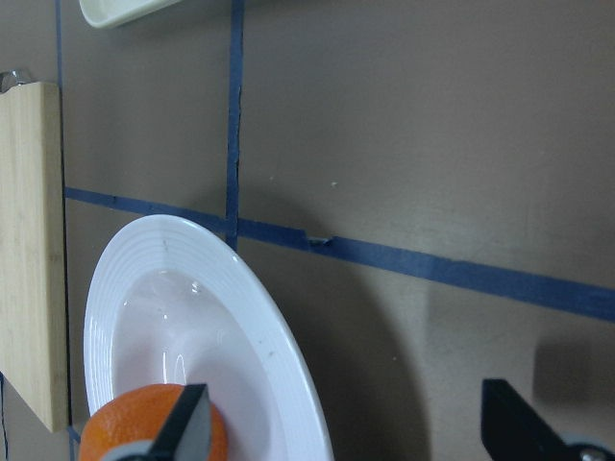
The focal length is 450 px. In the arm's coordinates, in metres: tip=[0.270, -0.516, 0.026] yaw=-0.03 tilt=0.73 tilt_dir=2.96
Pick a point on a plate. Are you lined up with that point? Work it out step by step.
Plate: pixel (180, 312)
Going straight down, the gripper lands at: (389, 369)
Error right in the picture ≈ -0.130 m
Error up in the picture ≈ 0.012 m
Picture right, in the arm's axes = (cos(yaw), sin(yaw)) = (cos(-0.03), sin(-0.03)) = (1.000, -0.030)
Picture up, in the arm's axes = (-sin(yaw), cos(yaw)) = (0.030, 1.000)
Move = error right × picture right + error up × picture up = -0.130 × (1.000, -0.030) + 0.012 × (0.030, 1.000) = (-0.130, 0.016) m
Goal = tip + move = (0.270, -0.516) + (-0.130, 0.016) = (0.140, -0.500) m
Distance to move = √((-0.130)² + 0.016²) = 0.131 m
Lined up (within 0.02 m)? 0.131 ≥ 0.02, so no
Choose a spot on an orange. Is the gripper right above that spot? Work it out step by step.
Orange: pixel (133, 417)
Going straight down, the gripper lands at: (389, 369)
Error right in the picture ≈ -0.119 m
Error up in the picture ≈ -0.035 m
Picture right, in the arm's axes = (cos(yaw), sin(yaw)) = (cos(-0.03), sin(-0.03)) = (1.000, -0.030)
Picture up, in the arm's axes = (-sin(yaw), cos(yaw)) = (0.030, 1.000)
Move = error right × picture right + error up × picture up = -0.119 × (1.000, -0.030) + (-0.035) × (0.030, 1.000) = (-0.120, -0.031) m
Goal = tip + move = (0.270, -0.516) + (-0.120, -0.031) = (0.150, -0.547) m
Distance to move = √((-0.120)² + (-0.031)²) = 0.124 m
Lined up (within 0.02 m)? 0.124 ≥ 0.02, so no
